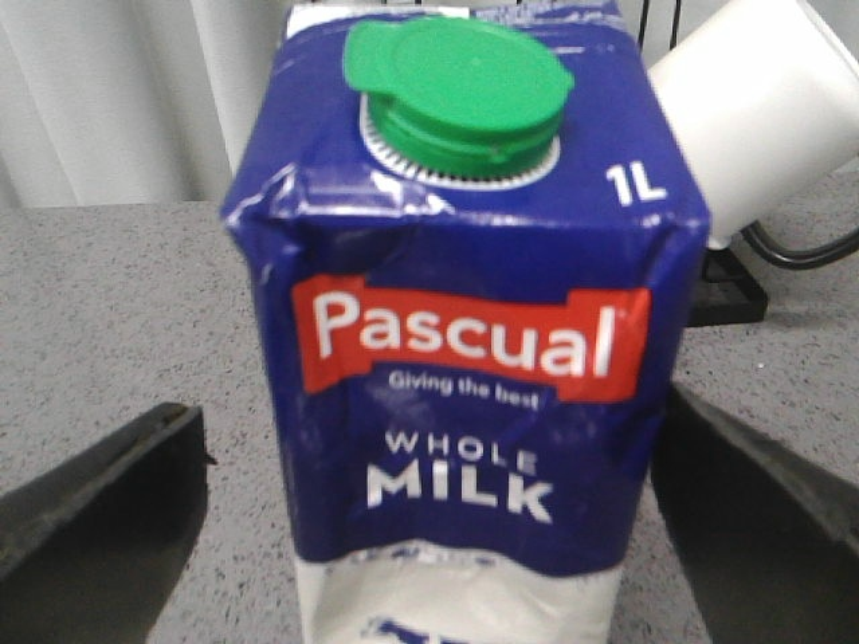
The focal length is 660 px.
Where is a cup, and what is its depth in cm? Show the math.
Location: (759, 90)
Edge pixels: (696, 30), (805, 186)
Span in the image = √((805 - 696)² + (186 - 30)²) = 190 px
True span ≈ 8.2 cm
Depth = focal length × true span / span in the image = 660 × 8.2 / 190 = 28.5 cm
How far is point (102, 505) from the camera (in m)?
0.073
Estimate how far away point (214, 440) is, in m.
0.310
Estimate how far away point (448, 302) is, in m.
0.102
